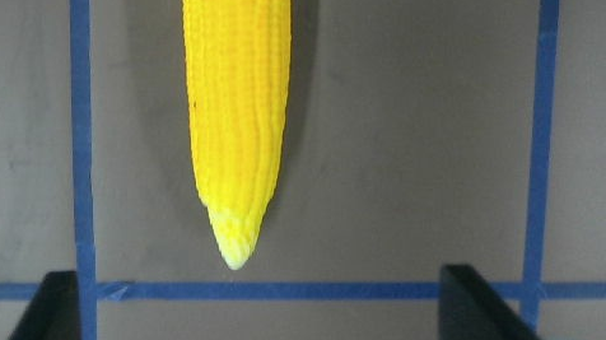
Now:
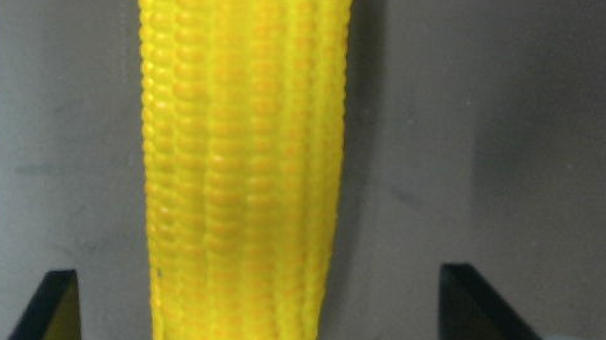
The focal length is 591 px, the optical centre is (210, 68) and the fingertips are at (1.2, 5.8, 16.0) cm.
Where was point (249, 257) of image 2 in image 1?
[242, 82]
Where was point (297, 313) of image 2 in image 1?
[268, 119]
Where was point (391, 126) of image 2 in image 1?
[324, 33]
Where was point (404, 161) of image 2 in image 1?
[333, 54]
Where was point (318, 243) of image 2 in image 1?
[278, 81]
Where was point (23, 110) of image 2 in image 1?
[111, 29]
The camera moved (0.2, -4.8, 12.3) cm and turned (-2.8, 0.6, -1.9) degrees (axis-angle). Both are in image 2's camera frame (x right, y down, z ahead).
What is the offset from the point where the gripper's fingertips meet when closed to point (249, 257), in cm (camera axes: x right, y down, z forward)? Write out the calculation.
Match in image 1: (242, 82)
Lens distortion: small
Without the rotation = (242, 82) rotated by (2.8, -0.6, 1.9) degrees = (236, 54)
Shift in y = 54 − 257 = -203 px
Pixels from centre = 54 − 68 = -14 px
Depth = (focal length × move down − pixels from centre × move ahead) ÷ shift = (591 × (-4.8) − (-14) × 12.3) ÷ (-203) = (-2836.8 − (-172.2)) ÷ (-203) = -2664.6 ÷ (-203) = 13.1 cm
Right of the camera = (x − centre x) × depth ÷ focal length = (249 − 210) × 13.1 ÷ 591 = 0.9 cm
Down from the camera = (y − centre y) × depth ÷ focal length = (257 − 68) × 13.1 ÷ 591 = 4.2 cm
From the fingertips = (right, down, depth) − fingertips = (0.9, 4.2, 13.1) − (1.2, 5.8, 16.0) = (-0.3, -1.6, -2.9) cm
Between the fingers? no
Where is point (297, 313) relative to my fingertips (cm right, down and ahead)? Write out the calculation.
Match in image 1: (268, 119)
Lens distortion: small
Without the rotation = (268, 119) rotated by (2.8, -0.6, 1.9) degrees = (260, 92)
Shift in y = 92 − 313 = -221 px
Pixels from centre = 92 − 68 = 24 px
Depth = (focal length × move down − pixels from centre × move ahead) ÷ shift = (591 × (-4.8) − 24 × 12.3) ÷ (-221) = (-2836.8 − 295.2) ÷ (-221) = -3132 ÷ (-221) = 14.2 cm
Right of the camera = (x − centre x) × depth ÷ focal length = (297 − 210) × 14.2 ÷ 591 = 2.1 cm
Down from the camera = (y − centre y) × depth ÷ focal length = (313 − 68) × 14.2 ÷ 591 = 5.9 cm
From the fingertips = (right, down, depth) − fingertips = (2.1, 5.9, 14.2) − (1.2, 5.8, 16.0) = (0.9, 0.1, -1.8) cm
Between the fingers? yes
